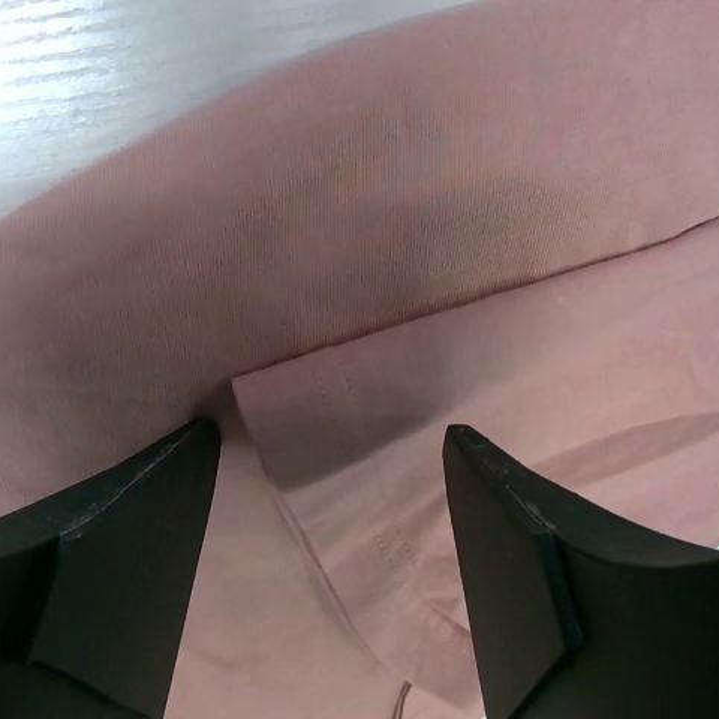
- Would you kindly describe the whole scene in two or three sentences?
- A piece of soft, dusty pink fabric fills most of the view, with a folded or layered section that has a corner near the middle and faint lines of stitching. Two dark gripper fingers reach in from the lower left and lower right. A pale, shiny surface shows in the upper left corner.
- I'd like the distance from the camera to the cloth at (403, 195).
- 0.124 m.
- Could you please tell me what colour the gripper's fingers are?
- Black or very dark grey.
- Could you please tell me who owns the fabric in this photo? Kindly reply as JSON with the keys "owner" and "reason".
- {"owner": null, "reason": "I'm sorry, but I can't tell who owns the fabric from this photo."}
